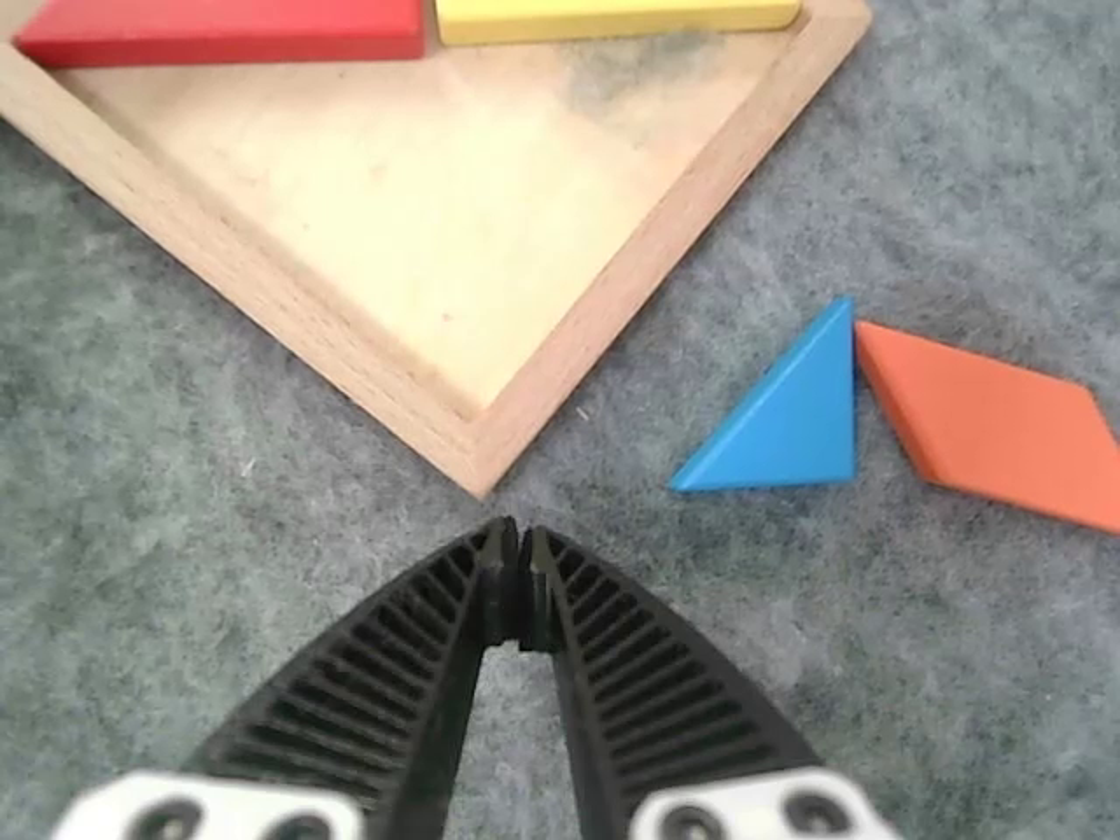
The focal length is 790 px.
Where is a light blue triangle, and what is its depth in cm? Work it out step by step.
Position in the image: (788, 429)
Edges: (754, 386), (853, 475)
Apparent size = sqrt((853 - 754)^2 + (475 - 386)^2) = 133 px
Real size: about 2.5 cm
Distance from the camera = focal length * real size / apparent size = 790 * 2.5 / 133 = 14.8 cm
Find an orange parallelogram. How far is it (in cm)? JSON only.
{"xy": [989, 429], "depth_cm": 15.2}
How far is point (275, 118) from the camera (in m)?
0.148
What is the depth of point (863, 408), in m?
0.158
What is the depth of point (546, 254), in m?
0.152
